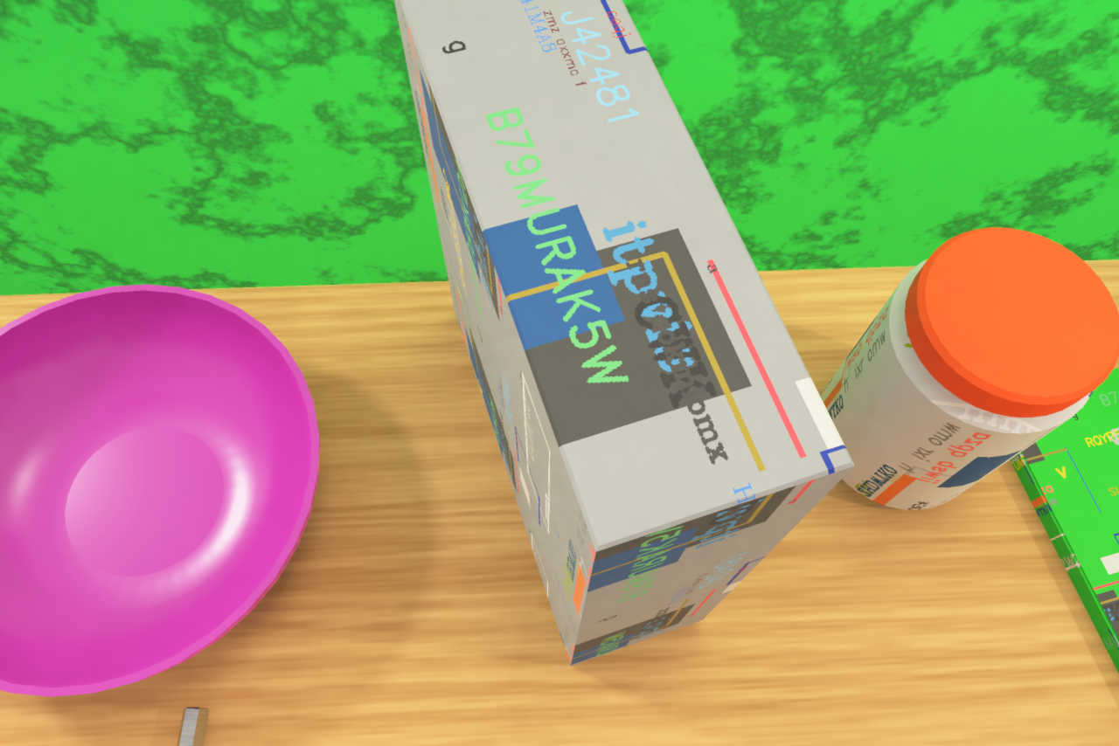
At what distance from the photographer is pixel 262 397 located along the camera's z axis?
0.386 meters

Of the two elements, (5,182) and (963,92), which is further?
(5,182)

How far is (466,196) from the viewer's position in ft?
0.719

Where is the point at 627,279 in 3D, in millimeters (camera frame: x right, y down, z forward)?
(16, -21, 202)

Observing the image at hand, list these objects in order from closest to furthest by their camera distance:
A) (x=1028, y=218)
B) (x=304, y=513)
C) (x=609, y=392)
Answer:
(x=609, y=392), (x=304, y=513), (x=1028, y=218)

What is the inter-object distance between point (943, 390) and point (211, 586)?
29.0 centimetres

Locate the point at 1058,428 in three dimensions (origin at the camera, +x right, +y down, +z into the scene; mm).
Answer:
(222, 25, 392)

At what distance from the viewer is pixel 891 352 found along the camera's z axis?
0.311 m

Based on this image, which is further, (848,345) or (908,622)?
(848,345)

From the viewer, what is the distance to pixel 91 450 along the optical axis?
1.269 feet

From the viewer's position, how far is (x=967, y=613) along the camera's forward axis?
14.44 inches

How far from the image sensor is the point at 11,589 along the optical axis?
35.4 centimetres

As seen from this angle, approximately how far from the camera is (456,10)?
23.6 centimetres

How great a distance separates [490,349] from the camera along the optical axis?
28.2cm

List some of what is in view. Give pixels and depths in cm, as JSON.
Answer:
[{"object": "box", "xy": [609, 317], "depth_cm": 19.8}, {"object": "bowl", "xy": [142, 482], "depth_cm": 38.1}]

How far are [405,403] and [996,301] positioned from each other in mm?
245

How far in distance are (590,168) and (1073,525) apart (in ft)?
0.943

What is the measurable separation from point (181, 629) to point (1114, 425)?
1.331 feet
